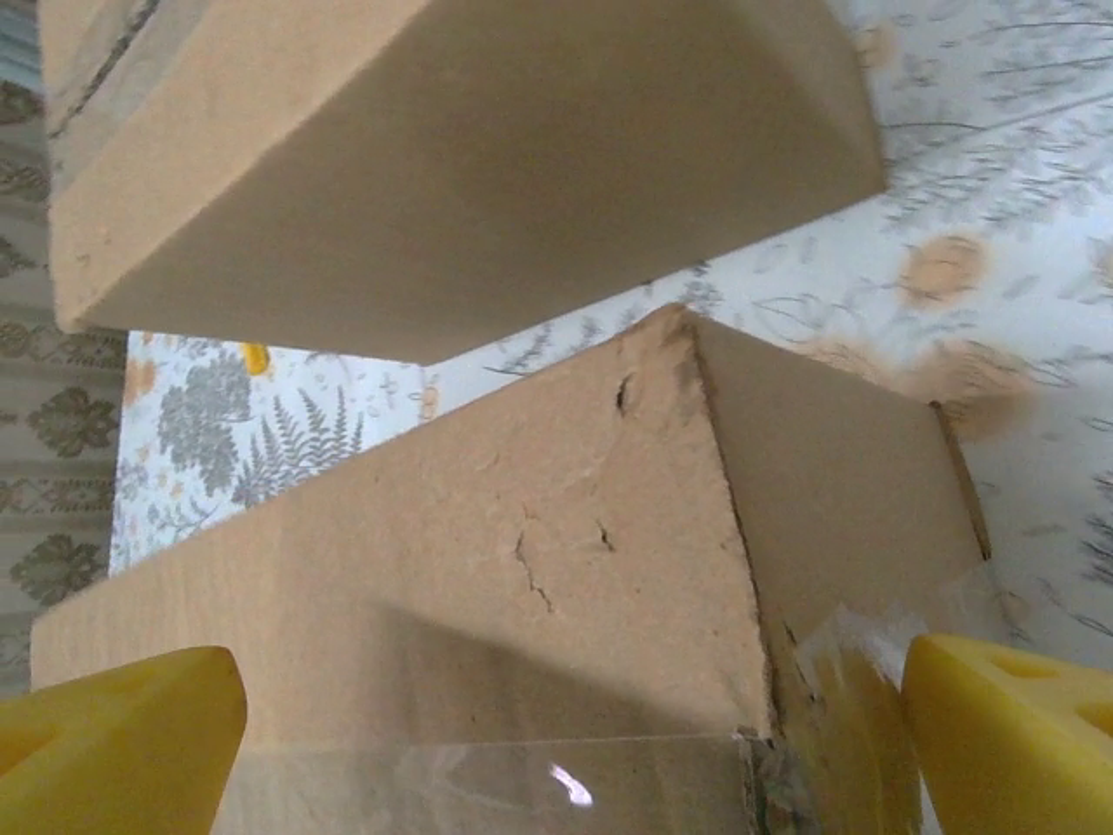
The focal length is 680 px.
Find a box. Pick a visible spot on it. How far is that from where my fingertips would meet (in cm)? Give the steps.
Where the fingertips would meet: at (570, 675), depth ≈ 9.3 cm
Box: at (400, 178), depth ≈ 16.6 cm
Ahead = object depth − fingertip depth = 16.6 − 9.3 = 7.3 cm
Right of the fingertips ≈ -4.0 cm
Down from the fingertips ≈ -9.4 cm
Distance = √(ahead² + right² + down²) = √(7.3² + (-4.0)² + (-9.4)²) = 12.6 cm
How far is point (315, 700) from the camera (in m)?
0.114
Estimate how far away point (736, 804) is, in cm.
6.6
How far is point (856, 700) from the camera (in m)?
0.084
